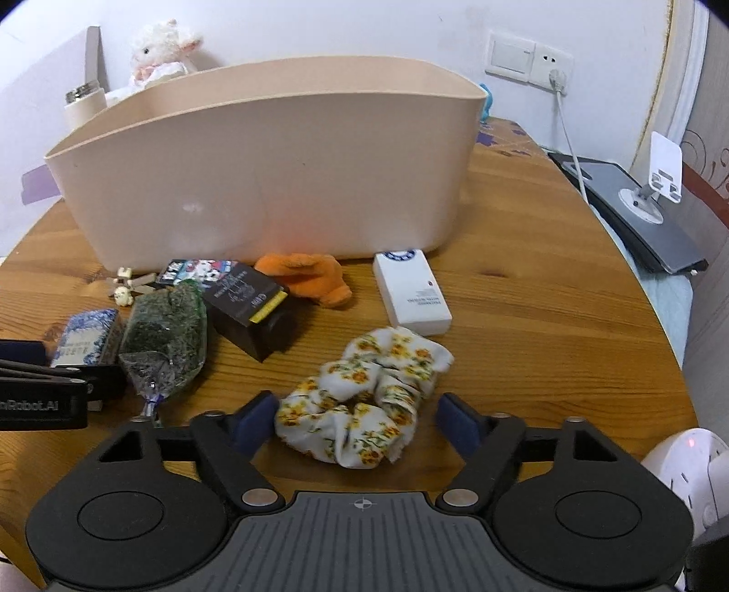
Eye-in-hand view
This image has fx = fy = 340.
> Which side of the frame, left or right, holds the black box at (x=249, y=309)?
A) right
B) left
B
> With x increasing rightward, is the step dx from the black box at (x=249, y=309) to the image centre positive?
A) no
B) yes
B
